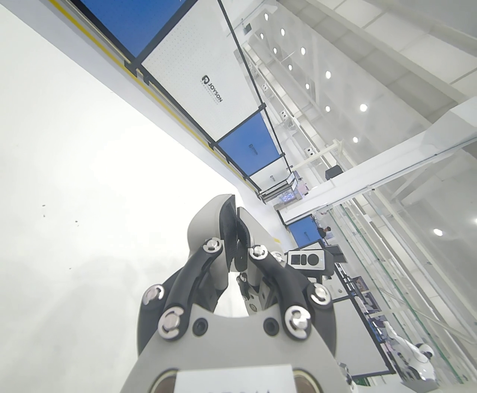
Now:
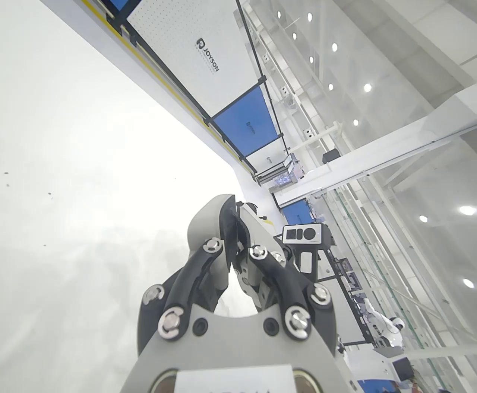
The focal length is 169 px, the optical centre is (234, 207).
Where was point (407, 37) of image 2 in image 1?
[397, 59]
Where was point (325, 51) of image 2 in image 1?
[320, 79]
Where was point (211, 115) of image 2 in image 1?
[215, 140]
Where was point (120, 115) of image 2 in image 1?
[139, 147]
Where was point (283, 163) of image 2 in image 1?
[286, 181]
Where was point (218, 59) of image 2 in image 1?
[222, 92]
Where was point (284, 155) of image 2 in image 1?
[287, 173]
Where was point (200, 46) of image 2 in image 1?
[205, 81]
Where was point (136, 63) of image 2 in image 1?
[148, 98]
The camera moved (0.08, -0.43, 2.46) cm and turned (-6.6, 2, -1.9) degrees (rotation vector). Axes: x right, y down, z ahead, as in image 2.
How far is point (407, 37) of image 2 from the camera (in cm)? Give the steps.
In image 1: (397, 59)
Lens distortion: too large to triangulate
Estimated depth ≈ 218.4 cm
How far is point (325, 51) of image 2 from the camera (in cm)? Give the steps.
In image 1: (320, 79)
Lens distortion: small
Corrected for the turn = (320, 79) rotated by (6.6, -2, 1.9) degrees = (326, 51)
Disparity in x = 326 − 325 = 1 px, too small to triangulate
Estimated depth ≈ 370.3 cm
